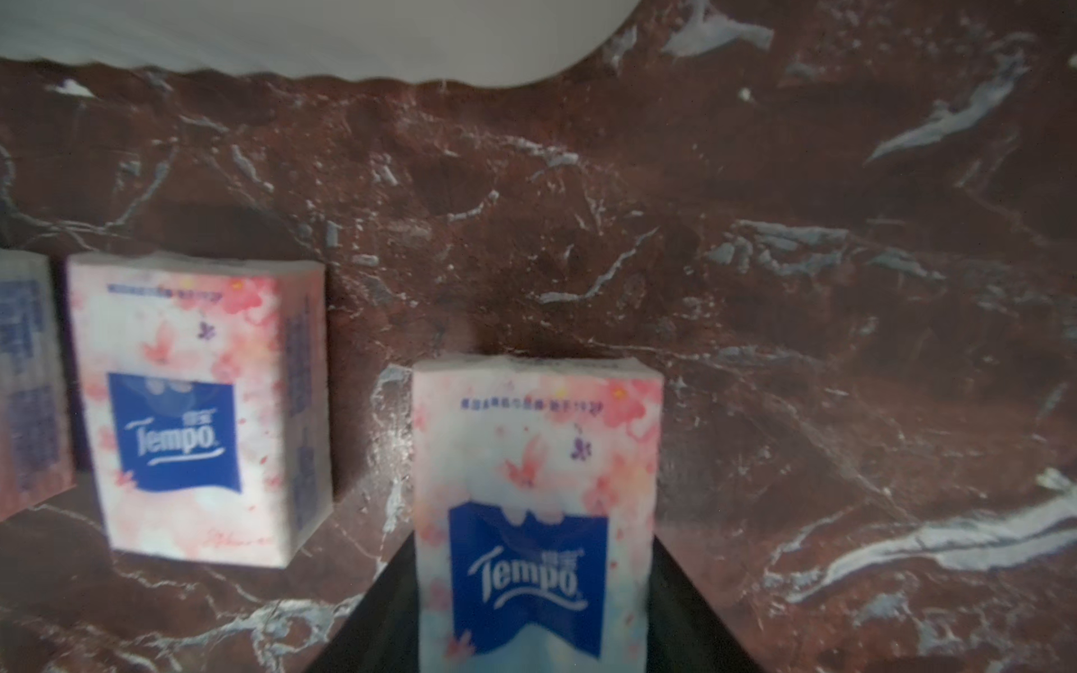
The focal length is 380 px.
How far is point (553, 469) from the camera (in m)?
0.073
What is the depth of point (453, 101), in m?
0.102
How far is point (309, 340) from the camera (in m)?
0.106
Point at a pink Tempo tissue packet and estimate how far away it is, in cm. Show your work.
Position in the image: (536, 436)
Opposite edges: (414, 514), (653, 514)
Span in pixels = 653 - 414 = 239 px
Real span ≈ 4.7 cm
Distance from the camera = focal length × real span / span in pixels = 380 × 4.7 / 239 = 7.5 cm
